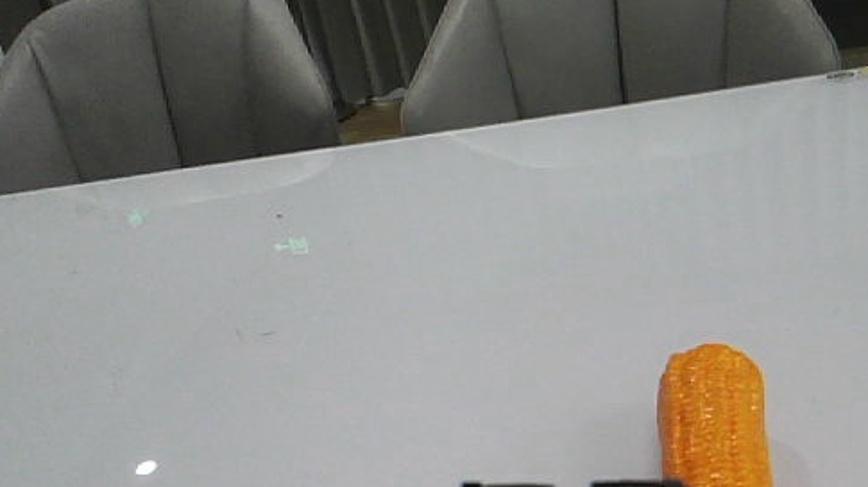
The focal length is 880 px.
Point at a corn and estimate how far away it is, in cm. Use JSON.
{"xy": [720, 446], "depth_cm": 33.7}
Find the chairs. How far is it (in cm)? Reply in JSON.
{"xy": [621, 11], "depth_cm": 103.3}
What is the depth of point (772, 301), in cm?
50.1
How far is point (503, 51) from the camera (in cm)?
103.2
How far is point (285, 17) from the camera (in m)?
1.147
